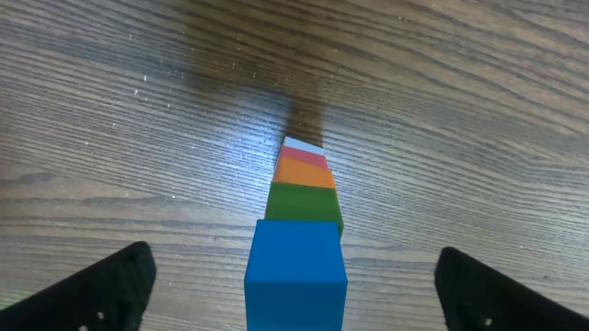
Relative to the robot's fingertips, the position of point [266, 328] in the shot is lower.
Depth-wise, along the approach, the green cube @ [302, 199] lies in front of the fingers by 0.9 inches.
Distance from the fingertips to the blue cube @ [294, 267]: 0.3 inches.
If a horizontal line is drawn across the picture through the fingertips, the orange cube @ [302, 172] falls above it.
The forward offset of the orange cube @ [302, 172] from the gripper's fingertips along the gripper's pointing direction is 1.7 inches.
